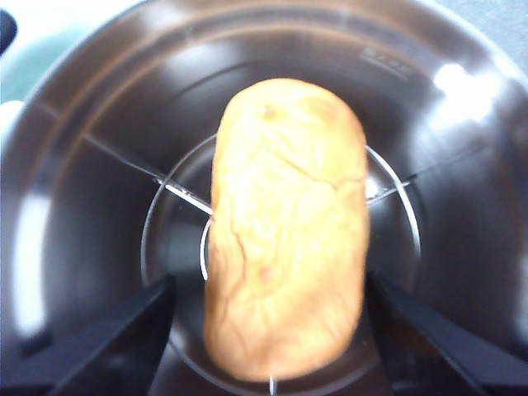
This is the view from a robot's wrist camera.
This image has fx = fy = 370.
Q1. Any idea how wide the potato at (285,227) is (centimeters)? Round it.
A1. 4 centimeters

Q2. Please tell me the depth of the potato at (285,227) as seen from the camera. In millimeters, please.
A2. 99 millimeters

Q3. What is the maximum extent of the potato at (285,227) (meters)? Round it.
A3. 0.08 meters

